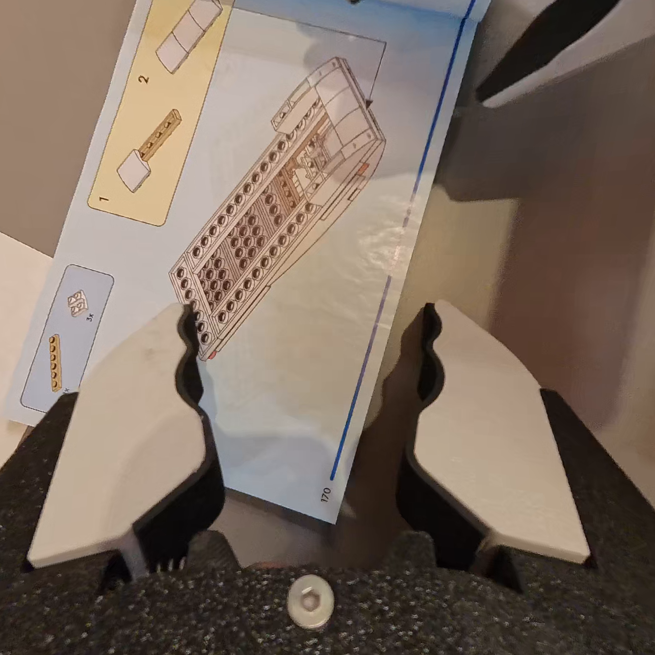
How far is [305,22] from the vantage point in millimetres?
149

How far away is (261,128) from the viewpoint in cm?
14.8

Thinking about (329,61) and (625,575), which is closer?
(625,575)

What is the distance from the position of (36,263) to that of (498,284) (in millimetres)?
174

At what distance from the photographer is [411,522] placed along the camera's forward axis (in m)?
0.077

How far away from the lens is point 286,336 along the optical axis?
14.3cm

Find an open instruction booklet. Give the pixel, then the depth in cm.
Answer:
[275,217], 14.5 cm

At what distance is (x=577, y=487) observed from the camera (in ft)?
0.226

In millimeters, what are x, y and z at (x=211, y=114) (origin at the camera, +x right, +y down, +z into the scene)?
(-44, -80, 148)

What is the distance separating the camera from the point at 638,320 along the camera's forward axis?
0.476 ft

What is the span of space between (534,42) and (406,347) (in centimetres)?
9.3

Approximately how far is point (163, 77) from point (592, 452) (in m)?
0.179

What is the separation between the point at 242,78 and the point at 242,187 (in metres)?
0.042

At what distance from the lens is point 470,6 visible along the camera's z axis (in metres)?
0.133

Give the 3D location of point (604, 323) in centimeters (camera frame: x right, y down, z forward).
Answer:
(9.8, -0.2, 14.5)

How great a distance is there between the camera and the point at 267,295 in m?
0.144
